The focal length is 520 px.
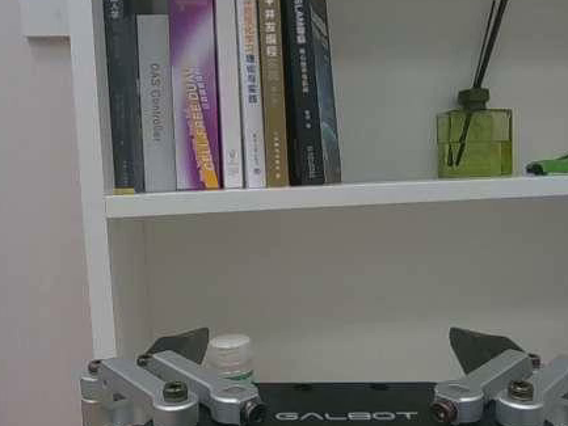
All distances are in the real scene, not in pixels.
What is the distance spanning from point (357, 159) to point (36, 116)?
40.9 cm

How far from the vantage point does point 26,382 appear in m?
0.67

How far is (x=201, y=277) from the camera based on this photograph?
678mm

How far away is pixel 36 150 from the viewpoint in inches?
25.44

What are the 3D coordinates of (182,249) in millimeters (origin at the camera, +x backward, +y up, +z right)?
(-673, -48, -130)

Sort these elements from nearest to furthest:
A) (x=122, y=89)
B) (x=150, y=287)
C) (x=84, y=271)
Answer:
(x=122, y=89), (x=84, y=271), (x=150, y=287)

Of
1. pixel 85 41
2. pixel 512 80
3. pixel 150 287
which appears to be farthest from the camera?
pixel 512 80

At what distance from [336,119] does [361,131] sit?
0.129 feet

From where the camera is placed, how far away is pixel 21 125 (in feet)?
2.11

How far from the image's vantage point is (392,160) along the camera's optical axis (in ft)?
2.31

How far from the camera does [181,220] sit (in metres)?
0.64

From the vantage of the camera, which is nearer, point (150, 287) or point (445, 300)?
point (150, 287)

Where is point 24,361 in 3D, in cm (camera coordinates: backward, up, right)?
(-66.3, -18.9, -33.0)

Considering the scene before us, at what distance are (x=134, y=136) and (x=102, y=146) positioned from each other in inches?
2.39

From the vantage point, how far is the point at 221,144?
1.639ft

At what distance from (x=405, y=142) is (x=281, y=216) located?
200mm

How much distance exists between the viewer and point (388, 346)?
2.370 feet

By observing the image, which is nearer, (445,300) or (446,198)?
(446,198)

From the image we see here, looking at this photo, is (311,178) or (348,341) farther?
(348,341)

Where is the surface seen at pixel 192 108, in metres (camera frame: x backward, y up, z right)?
(-0.493, 0.099, -0.086)

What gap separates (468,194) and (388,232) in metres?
0.25

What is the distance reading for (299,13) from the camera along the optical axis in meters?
0.49

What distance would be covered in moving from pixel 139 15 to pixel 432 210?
369 mm
